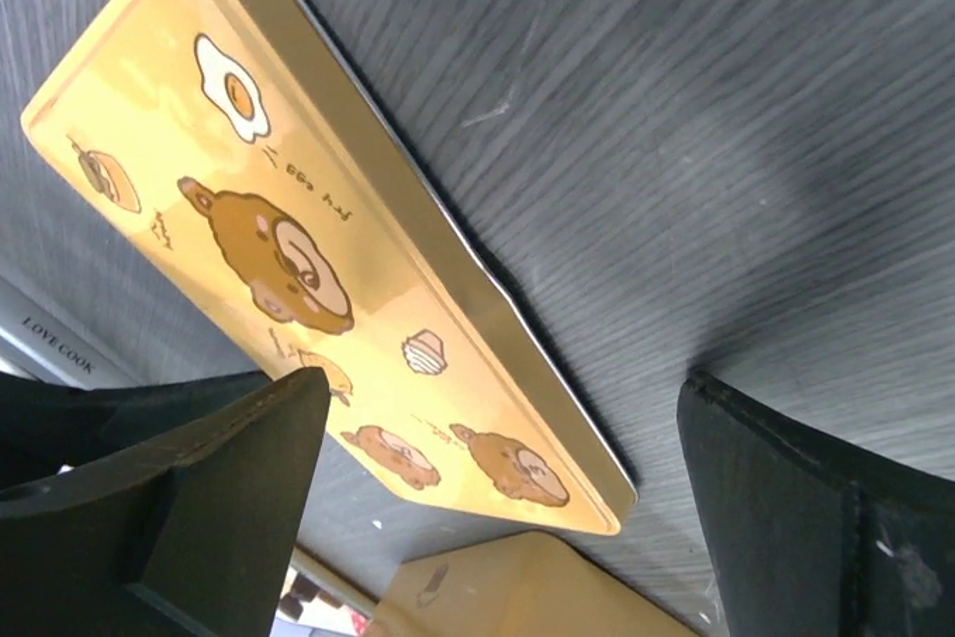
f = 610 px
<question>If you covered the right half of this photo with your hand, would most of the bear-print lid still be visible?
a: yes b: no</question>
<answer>a</answer>
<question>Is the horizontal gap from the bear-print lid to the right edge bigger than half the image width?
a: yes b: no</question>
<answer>a</answer>
